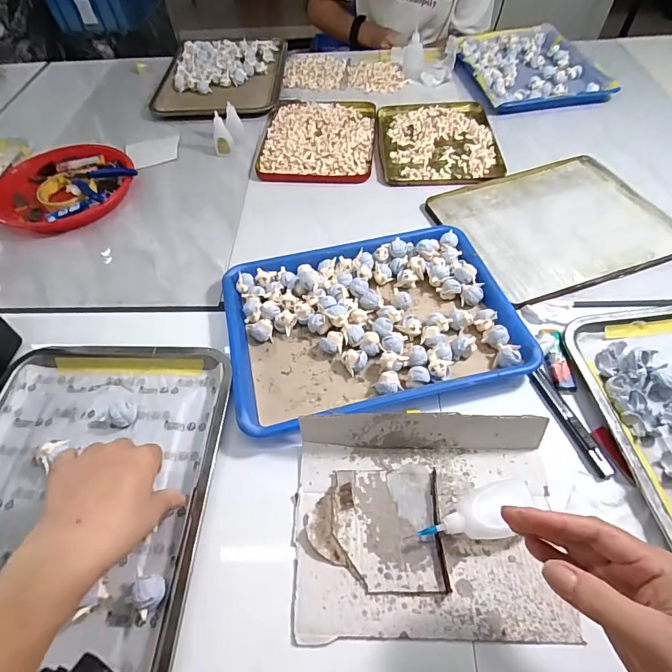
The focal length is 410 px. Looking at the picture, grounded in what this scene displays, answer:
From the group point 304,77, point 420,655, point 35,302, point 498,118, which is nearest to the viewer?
point 420,655

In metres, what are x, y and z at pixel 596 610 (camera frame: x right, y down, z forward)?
(0.146, 0.154, 0.231)

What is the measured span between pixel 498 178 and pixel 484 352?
32.8cm

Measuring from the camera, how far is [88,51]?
2008 millimetres

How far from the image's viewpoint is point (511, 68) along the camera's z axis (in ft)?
2.704

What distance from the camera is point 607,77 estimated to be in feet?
2.452

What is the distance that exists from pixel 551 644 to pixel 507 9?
2.056 meters

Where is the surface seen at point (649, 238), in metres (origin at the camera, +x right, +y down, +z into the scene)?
(0.415, -0.129, 0.549)

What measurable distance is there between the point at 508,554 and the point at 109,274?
0.582 meters

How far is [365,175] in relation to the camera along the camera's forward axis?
2.244ft

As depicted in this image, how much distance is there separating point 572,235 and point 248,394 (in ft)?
1.593

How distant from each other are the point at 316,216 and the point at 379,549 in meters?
0.470

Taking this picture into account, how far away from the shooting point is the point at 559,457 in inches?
16.00

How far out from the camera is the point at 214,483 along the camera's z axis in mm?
405

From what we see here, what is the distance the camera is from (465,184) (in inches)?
25.34

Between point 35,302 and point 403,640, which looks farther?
point 35,302

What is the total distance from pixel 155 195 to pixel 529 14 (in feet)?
5.683

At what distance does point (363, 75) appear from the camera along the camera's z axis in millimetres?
862

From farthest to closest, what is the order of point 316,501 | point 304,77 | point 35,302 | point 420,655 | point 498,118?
point 304,77
point 498,118
point 35,302
point 316,501
point 420,655

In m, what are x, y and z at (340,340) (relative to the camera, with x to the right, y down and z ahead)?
(0.005, 0.005, 0.473)

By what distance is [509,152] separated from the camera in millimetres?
733

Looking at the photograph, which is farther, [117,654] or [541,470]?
[541,470]

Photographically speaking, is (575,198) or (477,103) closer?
(575,198)
